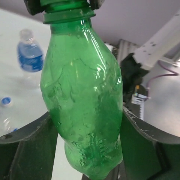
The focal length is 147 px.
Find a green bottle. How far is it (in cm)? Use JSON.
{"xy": [83, 97], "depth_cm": 9.7}
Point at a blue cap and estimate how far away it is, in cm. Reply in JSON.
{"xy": [6, 100], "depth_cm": 43.8}
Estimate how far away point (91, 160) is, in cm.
12.5
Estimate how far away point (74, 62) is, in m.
0.093
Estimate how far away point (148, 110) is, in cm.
54.3
